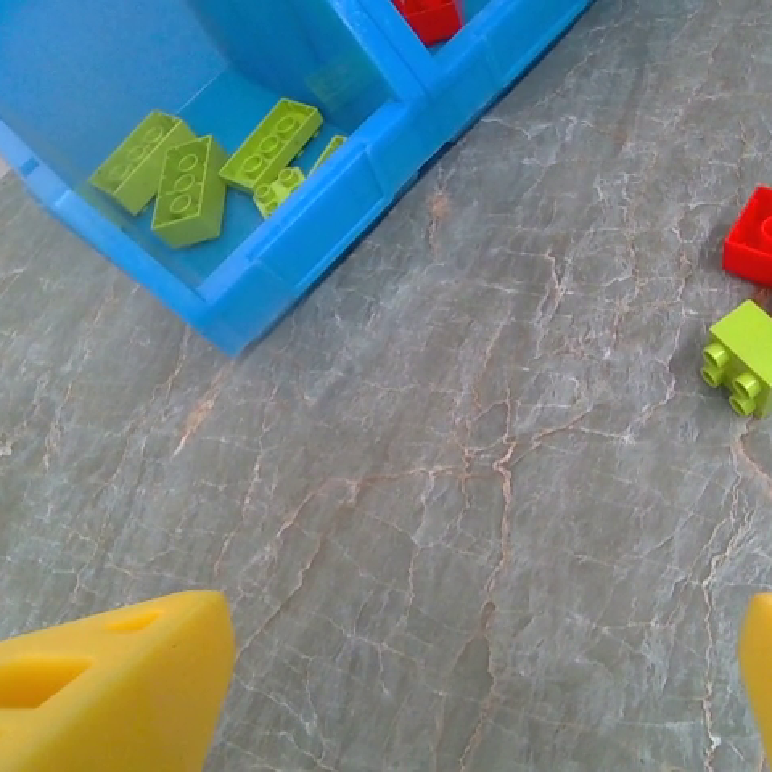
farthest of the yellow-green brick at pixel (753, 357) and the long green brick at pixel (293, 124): the long green brick
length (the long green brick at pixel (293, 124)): 6.6 cm
